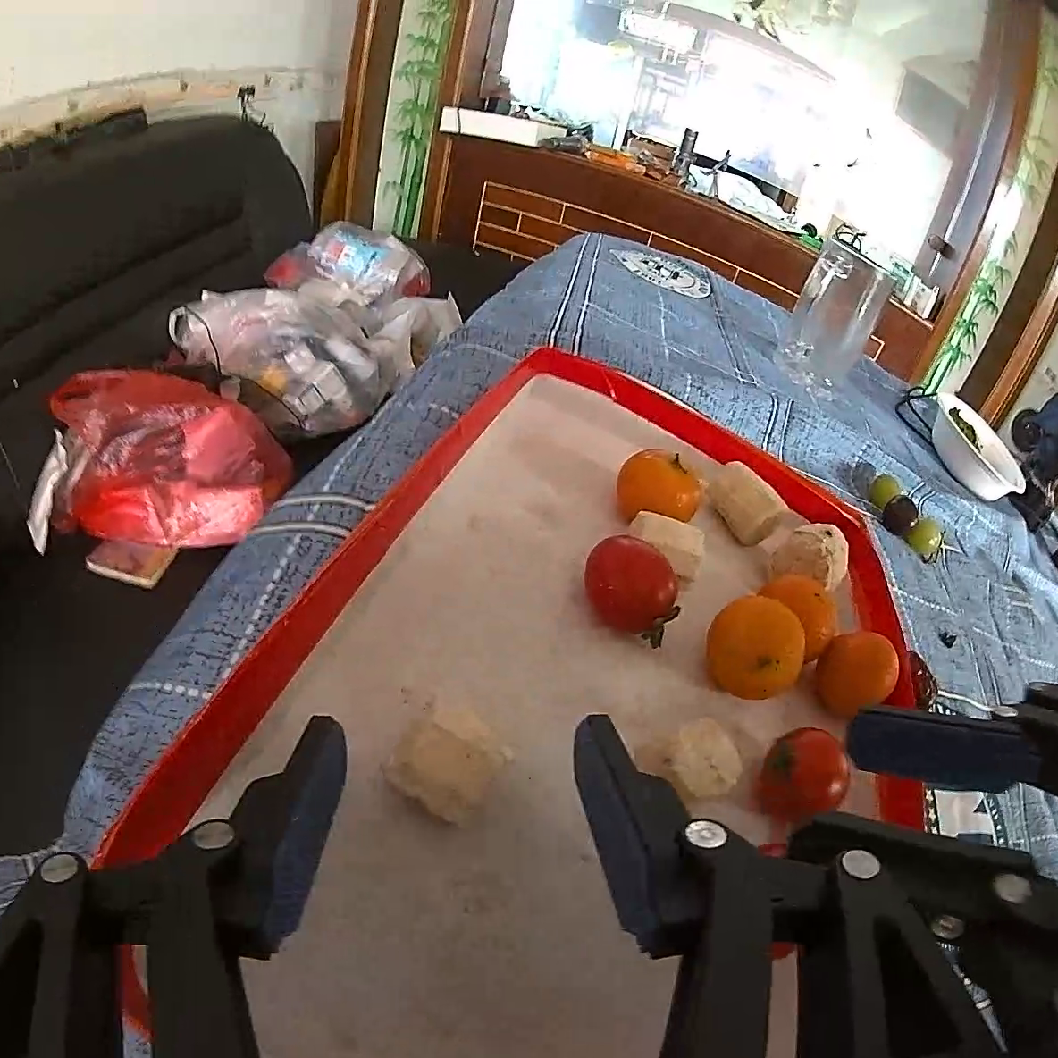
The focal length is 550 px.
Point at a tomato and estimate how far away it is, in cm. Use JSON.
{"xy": [632, 586], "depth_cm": 16.5}
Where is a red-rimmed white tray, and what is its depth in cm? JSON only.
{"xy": [458, 998], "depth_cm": 9.9}
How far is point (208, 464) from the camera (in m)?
0.537
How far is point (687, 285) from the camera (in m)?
0.509
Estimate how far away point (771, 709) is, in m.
0.173
